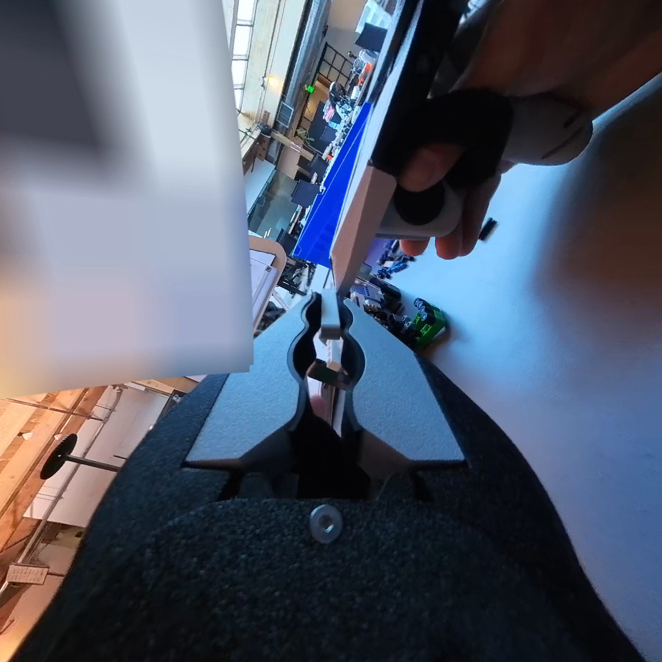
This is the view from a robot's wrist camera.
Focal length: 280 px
Out of pixel 604,511 and pixel 21,442, the one further from the camera is pixel 21,442.
In this image, the depth of pixel 624,617 is roughly 0.081 m.
Judging by eye, pixel 40,597 is 4.262 m from the camera.
In this photo, of pixel 224,460 and pixel 404,347, the one closer to the camera is pixel 224,460.
The range from the camera to pixel 302,337 is 0.104 m.
Pixel 302,337 lies at a distance from pixel 604,511 of about 0.119 m.
Pixel 224,460 and pixel 404,347 are 0.067 m apart.
